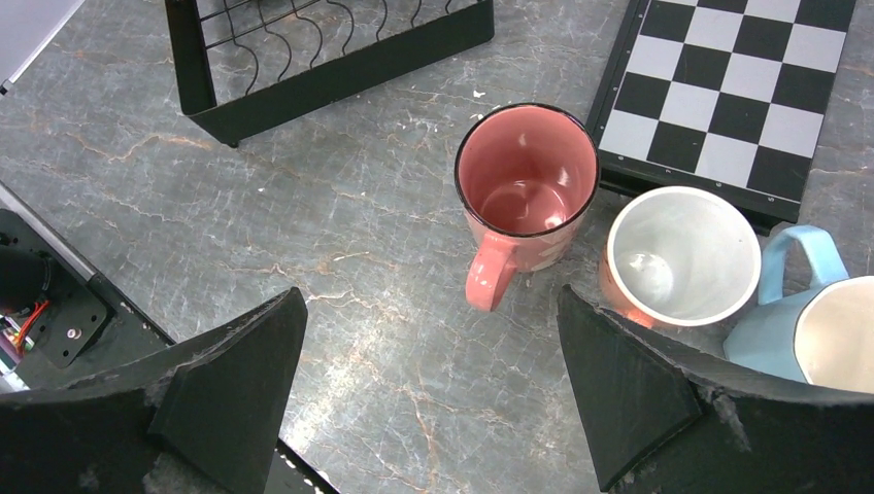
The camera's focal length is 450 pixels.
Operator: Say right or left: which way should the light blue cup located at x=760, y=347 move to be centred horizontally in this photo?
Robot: left
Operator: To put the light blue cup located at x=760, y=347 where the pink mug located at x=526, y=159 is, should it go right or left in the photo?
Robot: left
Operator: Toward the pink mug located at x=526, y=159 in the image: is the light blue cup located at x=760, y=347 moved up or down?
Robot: up
